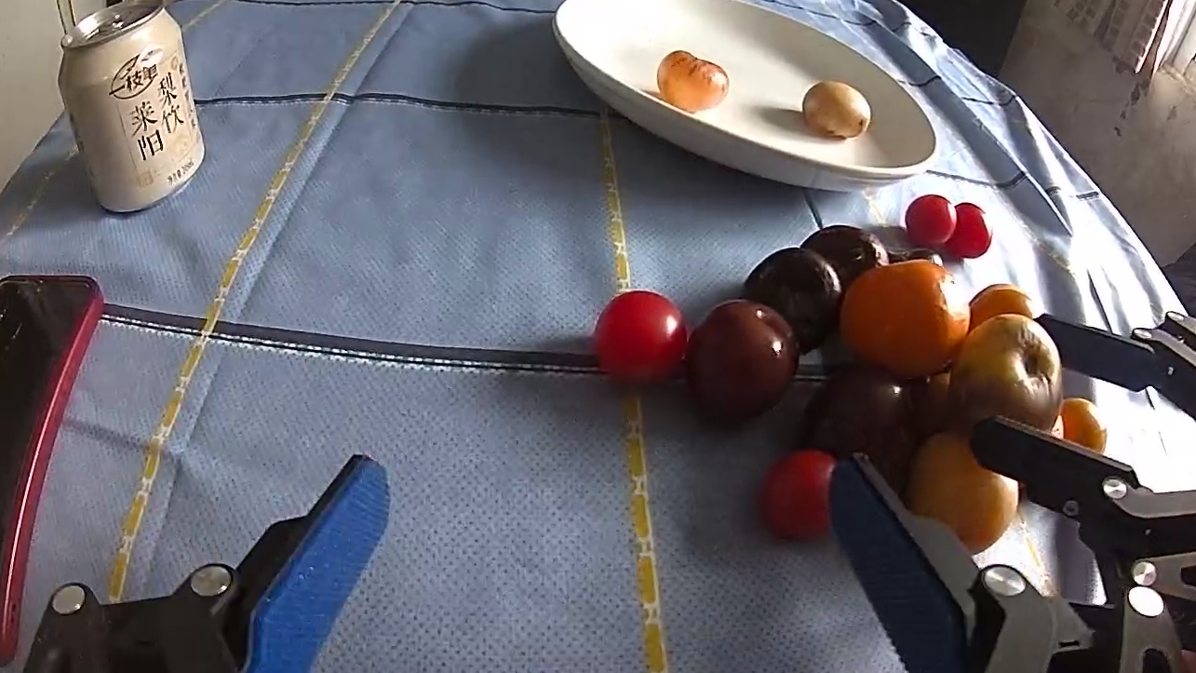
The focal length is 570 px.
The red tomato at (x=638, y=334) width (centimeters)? 3.0 cm
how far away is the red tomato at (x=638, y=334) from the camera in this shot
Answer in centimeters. 17.8 cm
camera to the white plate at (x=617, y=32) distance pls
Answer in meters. 0.361 m
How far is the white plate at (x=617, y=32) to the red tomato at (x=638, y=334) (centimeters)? 26.9 cm
